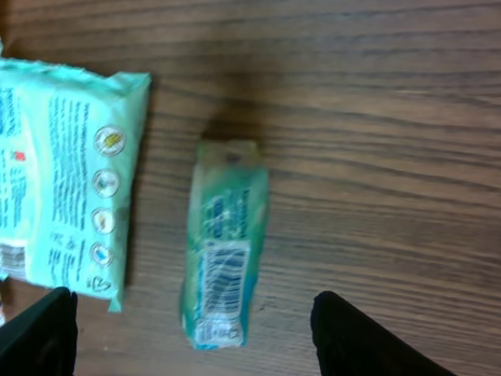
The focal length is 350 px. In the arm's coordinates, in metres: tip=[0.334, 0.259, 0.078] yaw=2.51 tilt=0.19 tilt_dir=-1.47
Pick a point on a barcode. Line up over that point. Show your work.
Barcode: at (224, 258)
Where the gripper would land: (215, 253)
Gap right in the image ≈ 0.003 m
Gap up in the image ≈ -0.003 m
Image right, in the arm's axes = (cos(yaw), sin(yaw)) = (cos(2.51), sin(2.51)) = (-0.807, 0.590)
Image up, in the arm's axes = (-sin(yaw), cos(yaw)) = (-0.590, -0.807)
Move = gap right × image right + gap up × image up = 0.003 × (-0.807, 0.590) + (-0.003) × (-0.590, -0.807) = (-0.001, 0.004) m
Target = tip + move = (0.334, 0.259) + (-0.001, 0.004) = (0.333, 0.263) m
Length of the move = √((-0.001)² + 0.004²) = 0.004 m
Lined up before moving (within 0.02 m)? 0.004 < 0.02, so yes
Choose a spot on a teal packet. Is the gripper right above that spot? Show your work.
Teal packet: at (61, 113)
Where the gripper would land: (215, 253)
Gap right in the image ≈ -0.067 m
Gap up in the image ≈ 0.045 m
Image right, in the arm's axes = (cos(yaw), sin(yaw)) = (cos(2.51), sin(2.51)) = (-0.807, 0.590)
Image up, in the arm's axes = (-sin(yaw), cos(yaw)) = (-0.590, -0.807)
Move = gap right × image right + gap up × image up = -0.067 × (-0.807, 0.590) + 0.045 × (-0.590, -0.807) = (0.028, -0.076) m
Target = tip + move = (0.334, 0.259) + (0.028, -0.076) = (0.362, 0.183) m
Length of the move = √(0.028² + (-0.076)²) = 0.081 m
Lined up (within 0.02 m)? 0.081 ≥ 0.02, so no
